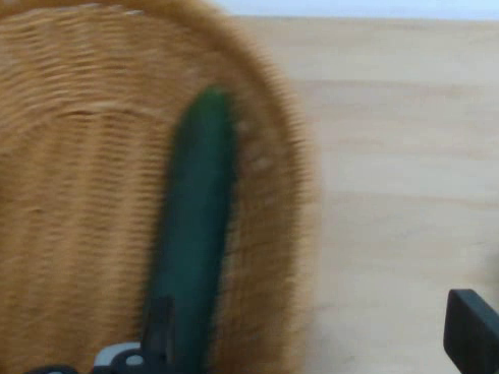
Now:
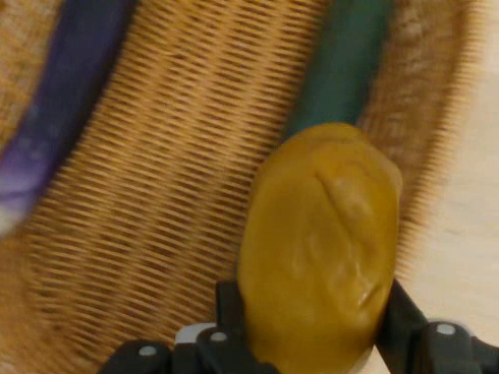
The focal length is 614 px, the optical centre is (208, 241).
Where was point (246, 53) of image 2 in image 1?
[107, 201]
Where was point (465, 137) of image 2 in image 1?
[334, 258]
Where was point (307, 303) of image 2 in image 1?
out of view
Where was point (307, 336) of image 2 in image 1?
out of view
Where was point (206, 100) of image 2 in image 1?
[72, 253]
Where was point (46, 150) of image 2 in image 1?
out of view
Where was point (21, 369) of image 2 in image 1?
out of view
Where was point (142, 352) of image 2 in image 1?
on the gripper
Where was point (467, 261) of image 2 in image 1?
out of view
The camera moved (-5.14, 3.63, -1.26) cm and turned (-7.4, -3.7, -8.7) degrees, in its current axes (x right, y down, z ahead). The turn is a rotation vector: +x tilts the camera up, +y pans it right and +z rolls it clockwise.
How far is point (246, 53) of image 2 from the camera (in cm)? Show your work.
Same point in image 1: (107, 201)
Lens distortion: small
With the camera's turn undone = (107, 201) rotated by (7.4, 3.7, 8.7) degrees = (159, 109)
Disparity in x = 159 - 246 = -87 px
Pixels from centre = 159 - 208 = -49 px
Depth = (focal length * move right - pixels from centre * move ahead) / disparity = (614 * (-5.14) - (-49) * (-1.26)) / (-87) = (-3155.96 - 61.74) / (-87) = -3217.7 / (-87) = 37.0 cm
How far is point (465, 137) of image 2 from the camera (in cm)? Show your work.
Same point in image 1: (334, 258)
Lens distortion: small
With the camera's turn undone = (334, 258) rotated by (7.4, 3.7, 8.7) degrees = (378, 201)
Disparity in x = 378 - 465 = -87 px
Pixels from centre = 378 - 208 = 170 px
Depth = (focal length * move right - pixels from centre * move ahead) / disparity = (614 * (-5.14) - 170 * (-1.26)) / (-87) = (-3155.96 - (-214.2)) / (-87) = -2941.76 / (-87) = 33.8 cm
